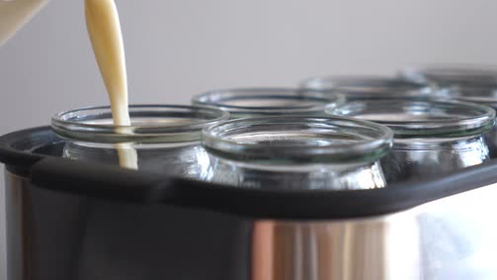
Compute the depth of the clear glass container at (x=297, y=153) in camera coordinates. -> 39.5 cm
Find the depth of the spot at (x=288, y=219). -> 38.3 cm
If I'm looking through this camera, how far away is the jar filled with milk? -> 43.9 cm
